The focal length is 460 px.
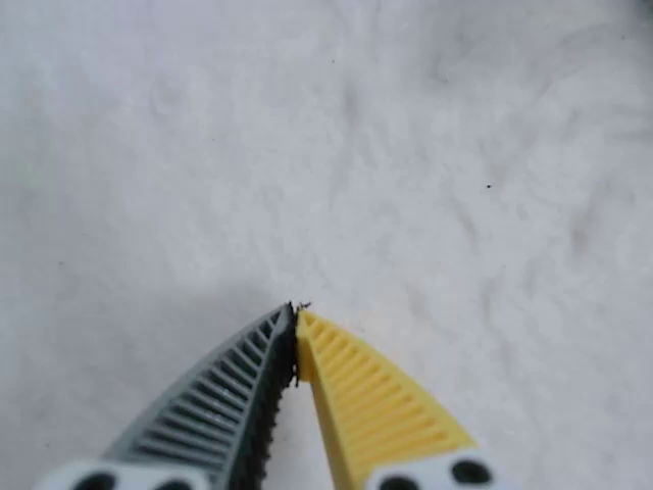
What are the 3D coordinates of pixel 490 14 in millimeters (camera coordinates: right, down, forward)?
(54, -76, 151)

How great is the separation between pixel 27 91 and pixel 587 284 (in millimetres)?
193

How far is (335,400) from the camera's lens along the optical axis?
0.309 feet

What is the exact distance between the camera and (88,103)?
0.517 ft

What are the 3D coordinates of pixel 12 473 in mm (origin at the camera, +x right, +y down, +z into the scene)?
(-95, 69, 139)

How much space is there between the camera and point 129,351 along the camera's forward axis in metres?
0.142

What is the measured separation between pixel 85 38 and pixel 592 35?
0.170 meters

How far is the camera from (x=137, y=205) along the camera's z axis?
0.492ft

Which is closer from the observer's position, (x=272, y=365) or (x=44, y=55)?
(x=272, y=365)

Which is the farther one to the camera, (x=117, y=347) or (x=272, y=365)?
(x=117, y=347)

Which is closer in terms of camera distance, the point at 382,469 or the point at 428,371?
the point at 382,469

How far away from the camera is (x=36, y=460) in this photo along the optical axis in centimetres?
13.9

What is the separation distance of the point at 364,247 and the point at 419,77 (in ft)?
0.193

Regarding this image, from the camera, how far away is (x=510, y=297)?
13.6cm

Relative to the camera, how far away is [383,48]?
0.152m

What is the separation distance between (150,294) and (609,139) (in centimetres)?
15.0

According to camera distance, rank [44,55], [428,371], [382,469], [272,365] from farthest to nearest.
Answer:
[44,55]
[428,371]
[272,365]
[382,469]

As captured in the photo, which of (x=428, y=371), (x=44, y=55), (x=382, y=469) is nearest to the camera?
(x=382, y=469)

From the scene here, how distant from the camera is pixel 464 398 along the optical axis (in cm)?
13.2

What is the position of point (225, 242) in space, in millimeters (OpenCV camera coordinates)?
(-32, -1, 146)

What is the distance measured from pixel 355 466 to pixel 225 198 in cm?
9.5

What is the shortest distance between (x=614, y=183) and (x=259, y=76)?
0.382ft

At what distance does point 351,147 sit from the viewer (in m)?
0.148
